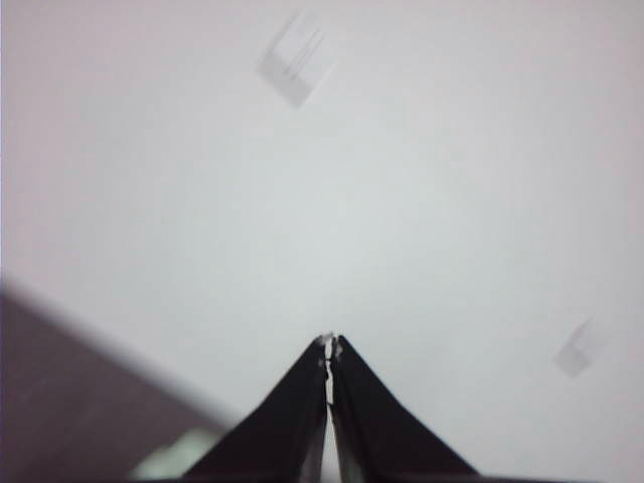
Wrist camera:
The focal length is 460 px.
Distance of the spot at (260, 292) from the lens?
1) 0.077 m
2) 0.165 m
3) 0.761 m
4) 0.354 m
3

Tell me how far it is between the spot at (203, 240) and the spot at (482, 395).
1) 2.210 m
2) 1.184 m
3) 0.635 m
3

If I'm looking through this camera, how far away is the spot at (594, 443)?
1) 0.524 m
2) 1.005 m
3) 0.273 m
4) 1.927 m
2

